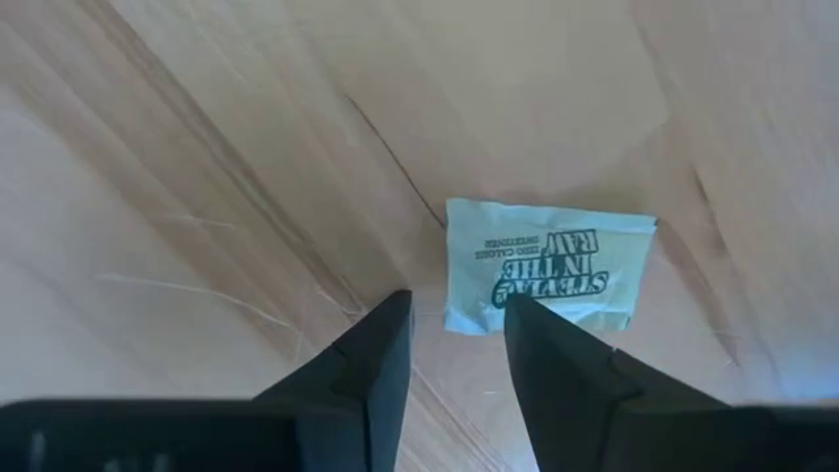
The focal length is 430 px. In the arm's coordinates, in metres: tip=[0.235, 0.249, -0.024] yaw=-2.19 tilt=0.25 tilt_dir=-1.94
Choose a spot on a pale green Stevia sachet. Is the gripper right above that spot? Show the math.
Pale green Stevia sachet: at (557, 255)
Going straight down, the gripper lands at: (462, 308)
Error right in the picture ≈ 0.023 m
Error up in the picture ≈ 0.015 m
Picture right, in the arm's axes = (cos(yaw), sin(yaw)) = (cos(-2.19), sin(-2.19)) = (-0.580, -0.814)
Picture up, in the arm's axes = (-sin(yaw), cos(yaw)) = (0.814, -0.580)
Move = error right × picture right + error up × picture up = 0.023 × (-0.580, -0.814) + 0.015 × (0.814, -0.580) = (-0.001, -0.027) m
New position = tip + move = (0.235, 0.249) + (-0.001, -0.027) = (0.234, 0.222) m
Length of the move = √((-0.001)² + (-0.027)²) = 0.027 m
Lined up (within 0.02 m)? 0.027 ≥ 0.02, so no
